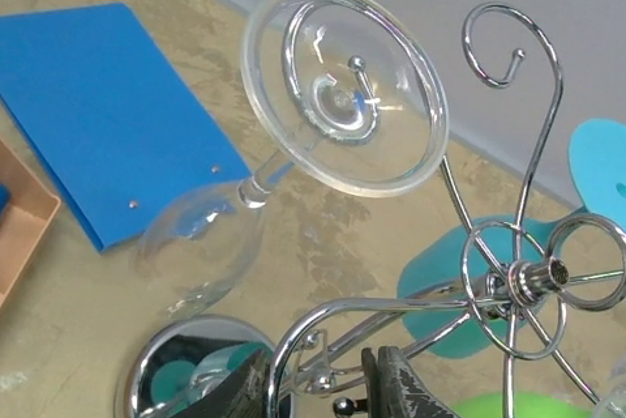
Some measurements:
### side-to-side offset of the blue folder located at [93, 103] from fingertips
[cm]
22.8 centimeters left.

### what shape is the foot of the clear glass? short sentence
The foot of the glass is a round, flat disc.

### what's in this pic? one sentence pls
A wine glass hangs upside down on a curly chrome rack held near dark gripper fingers, with a blue folder and some teal items on the tan surface below.

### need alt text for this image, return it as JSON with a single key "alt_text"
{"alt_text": "Wrist camera view of a clear stemmed glass and a curled chrome rack above a tan surface with a blue folder and teal objects"}

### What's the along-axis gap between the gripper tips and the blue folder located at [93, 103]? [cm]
35.5 centimeters.

